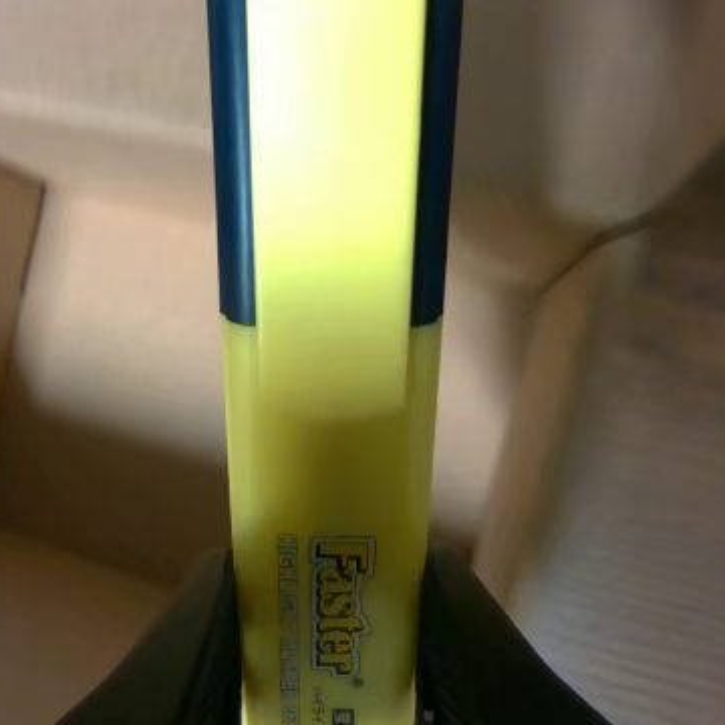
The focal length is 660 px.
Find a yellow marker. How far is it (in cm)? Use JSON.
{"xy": [335, 69], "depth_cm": 6.3}
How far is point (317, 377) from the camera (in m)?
0.071
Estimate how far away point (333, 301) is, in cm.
6.9
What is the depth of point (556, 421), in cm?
19.2
